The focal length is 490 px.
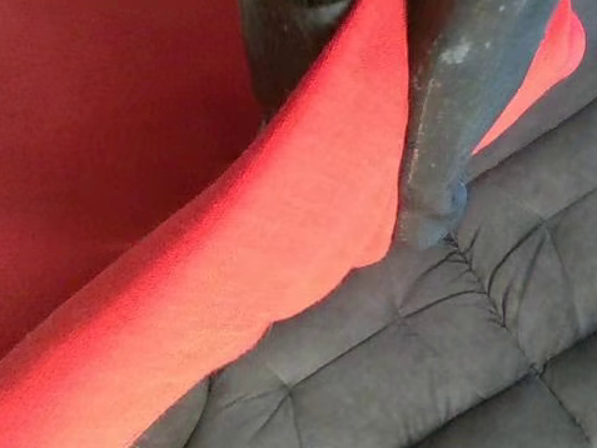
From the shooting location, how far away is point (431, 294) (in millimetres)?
839

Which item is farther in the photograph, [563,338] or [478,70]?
[563,338]

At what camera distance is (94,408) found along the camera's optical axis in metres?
0.066

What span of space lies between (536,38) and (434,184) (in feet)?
0.073

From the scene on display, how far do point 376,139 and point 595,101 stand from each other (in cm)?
92.0

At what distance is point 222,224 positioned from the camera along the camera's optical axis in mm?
57

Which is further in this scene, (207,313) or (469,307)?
(469,307)

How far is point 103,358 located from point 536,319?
0.865m

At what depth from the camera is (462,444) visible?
0.775 m

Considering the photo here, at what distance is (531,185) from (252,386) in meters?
0.590

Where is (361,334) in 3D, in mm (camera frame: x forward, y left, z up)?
(841, -108, -191)

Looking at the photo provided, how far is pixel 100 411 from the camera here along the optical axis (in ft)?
0.220

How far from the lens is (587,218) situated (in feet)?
2.580

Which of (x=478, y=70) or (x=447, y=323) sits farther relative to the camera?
(x=447, y=323)

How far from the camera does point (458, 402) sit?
0.804 metres

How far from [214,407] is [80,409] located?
0.864m

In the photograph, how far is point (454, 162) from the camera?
0.216 ft

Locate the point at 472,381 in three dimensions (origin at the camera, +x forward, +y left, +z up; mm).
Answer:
(805, -292, -264)

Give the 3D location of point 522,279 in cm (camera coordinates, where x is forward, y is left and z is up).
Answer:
(81.2, -37.9, -9.4)

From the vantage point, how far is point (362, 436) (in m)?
0.814

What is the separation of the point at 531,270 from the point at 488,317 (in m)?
0.106
